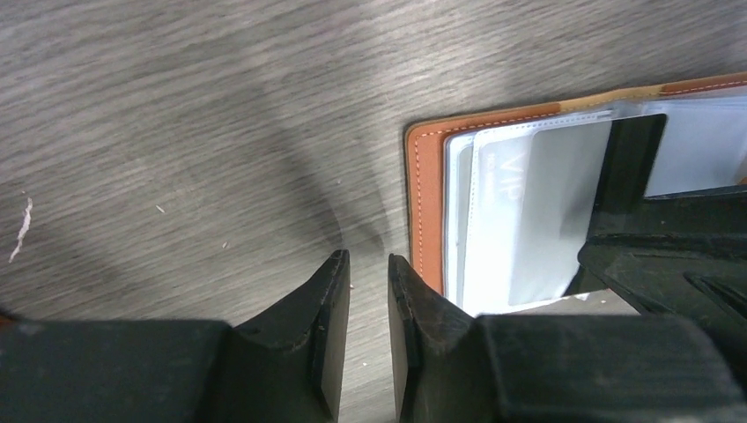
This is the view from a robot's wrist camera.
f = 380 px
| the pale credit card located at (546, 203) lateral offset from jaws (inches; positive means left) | -3 |
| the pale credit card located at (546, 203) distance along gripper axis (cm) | 2 |
